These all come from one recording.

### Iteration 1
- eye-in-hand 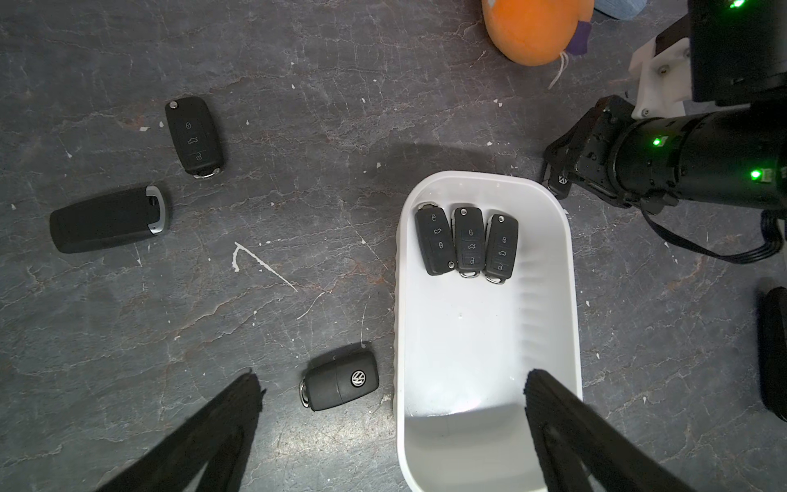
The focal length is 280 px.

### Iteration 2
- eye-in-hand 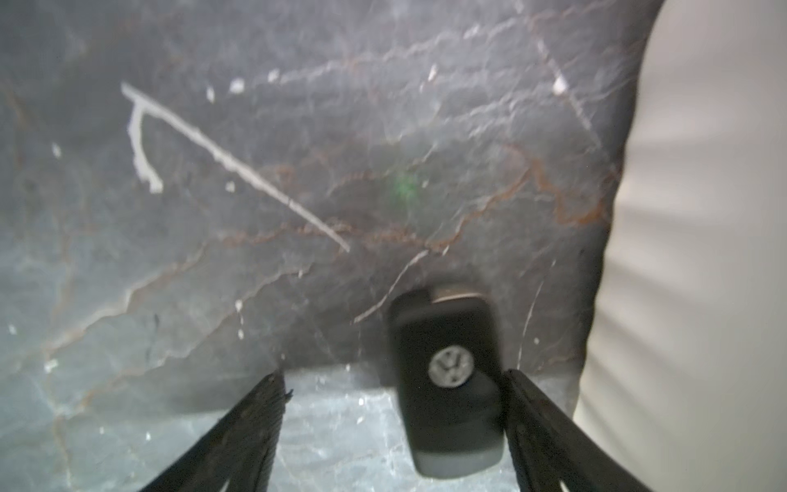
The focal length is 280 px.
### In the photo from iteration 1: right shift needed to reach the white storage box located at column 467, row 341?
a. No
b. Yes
b.

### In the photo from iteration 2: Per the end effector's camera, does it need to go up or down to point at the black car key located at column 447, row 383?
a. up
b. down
a.

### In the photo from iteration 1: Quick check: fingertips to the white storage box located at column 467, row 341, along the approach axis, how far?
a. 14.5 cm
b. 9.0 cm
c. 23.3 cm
a.

